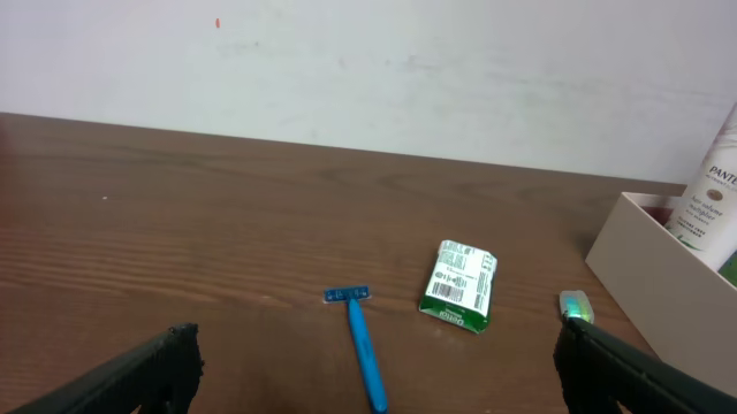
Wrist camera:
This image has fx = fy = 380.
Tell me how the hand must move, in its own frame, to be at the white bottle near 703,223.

Right 0.272 m; down 0.073 m; forward 0.198 m.

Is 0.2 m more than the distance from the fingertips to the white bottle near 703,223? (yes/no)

No.

